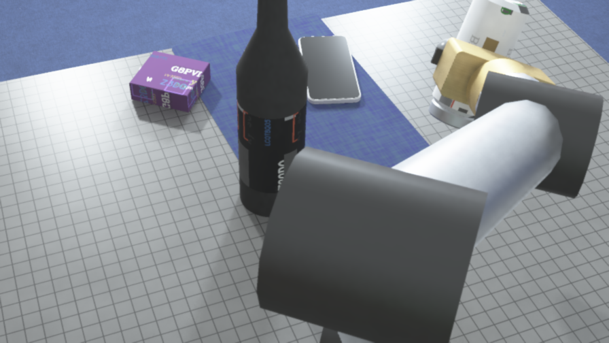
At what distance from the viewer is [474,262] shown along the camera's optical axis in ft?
3.051

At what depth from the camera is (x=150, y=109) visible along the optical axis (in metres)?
1.105

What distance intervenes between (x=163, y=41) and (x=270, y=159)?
59.16 inches

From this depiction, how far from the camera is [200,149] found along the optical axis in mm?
1052

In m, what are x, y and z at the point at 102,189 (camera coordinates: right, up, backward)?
(-0.243, -0.022, -0.994)

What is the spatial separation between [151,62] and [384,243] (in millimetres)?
818

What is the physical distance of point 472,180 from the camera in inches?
18.32

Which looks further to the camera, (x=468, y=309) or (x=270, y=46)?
(x=468, y=309)

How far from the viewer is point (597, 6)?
8.301 ft

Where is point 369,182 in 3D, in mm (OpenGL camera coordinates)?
(31, -5, -391)

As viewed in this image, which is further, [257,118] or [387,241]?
[257,118]

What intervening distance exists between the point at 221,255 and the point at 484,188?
50.0cm

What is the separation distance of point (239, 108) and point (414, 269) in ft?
1.769

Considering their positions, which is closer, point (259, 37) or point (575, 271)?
point (259, 37)

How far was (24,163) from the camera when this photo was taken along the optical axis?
40.25 inches

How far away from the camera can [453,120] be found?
2.962 ft

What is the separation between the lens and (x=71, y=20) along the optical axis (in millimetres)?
2383
